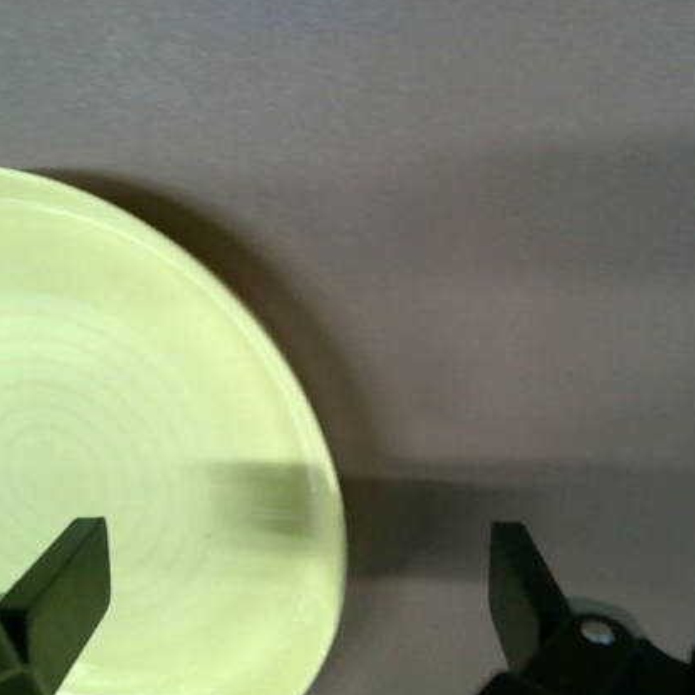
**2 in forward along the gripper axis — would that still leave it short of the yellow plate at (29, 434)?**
No

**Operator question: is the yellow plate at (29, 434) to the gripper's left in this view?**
Yes

